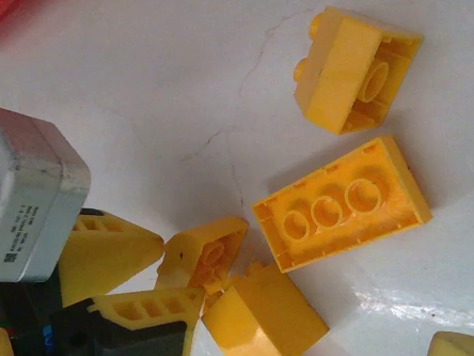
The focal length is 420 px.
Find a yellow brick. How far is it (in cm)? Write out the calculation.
Location: (349, 77)
Opposite edges: (331, 130), (371, 20)
Span in the image = √((371 - 331)² + (130 - 20)²) = 117 px
Physical span ≈ 3.2 cm
Depth = focal length · physical span / span in the image = 420 · 3.2 / 117 = 11.5 cm
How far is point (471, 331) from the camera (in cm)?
14.0
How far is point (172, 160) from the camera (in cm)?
23.1
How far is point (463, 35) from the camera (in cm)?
12.3
